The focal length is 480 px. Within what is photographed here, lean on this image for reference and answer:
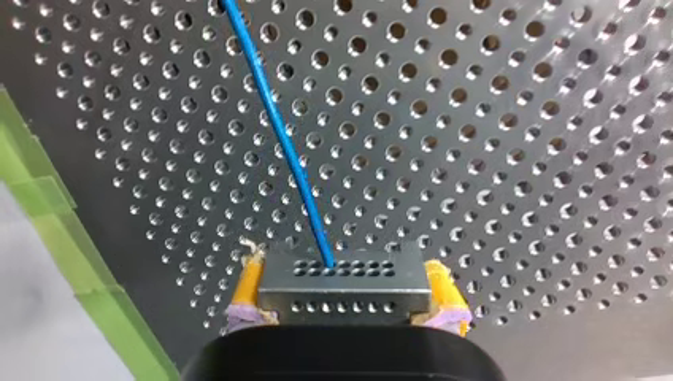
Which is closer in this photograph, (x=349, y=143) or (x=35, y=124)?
(x=349, y=143)

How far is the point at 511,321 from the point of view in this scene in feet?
1.006

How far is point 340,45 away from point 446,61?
0.053 metres

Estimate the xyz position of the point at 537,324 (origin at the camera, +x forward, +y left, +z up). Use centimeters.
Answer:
(30.4, -12.6, -7.6)

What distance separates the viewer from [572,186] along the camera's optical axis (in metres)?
0.256

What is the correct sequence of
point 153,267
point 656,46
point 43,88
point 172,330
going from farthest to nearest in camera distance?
point 172,330 > point 153,267 > point 43,88 > point 656,46

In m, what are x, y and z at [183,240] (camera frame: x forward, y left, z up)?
(0.315, 0.102, -0.024)

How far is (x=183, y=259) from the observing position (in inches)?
12.73

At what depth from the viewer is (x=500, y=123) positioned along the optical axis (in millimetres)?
248

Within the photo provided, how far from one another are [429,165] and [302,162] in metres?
0.072

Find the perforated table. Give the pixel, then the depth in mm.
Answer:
[515, 119], 245 mm

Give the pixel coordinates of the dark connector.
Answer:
[342,278]

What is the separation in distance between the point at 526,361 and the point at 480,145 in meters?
0.160

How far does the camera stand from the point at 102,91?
0.271 meters

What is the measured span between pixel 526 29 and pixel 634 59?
5.2 cm

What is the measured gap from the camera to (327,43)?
23.9 centimetres

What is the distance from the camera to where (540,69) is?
0.234 meters

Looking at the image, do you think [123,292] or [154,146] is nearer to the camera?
[154,146]

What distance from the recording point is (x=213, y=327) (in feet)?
1.152
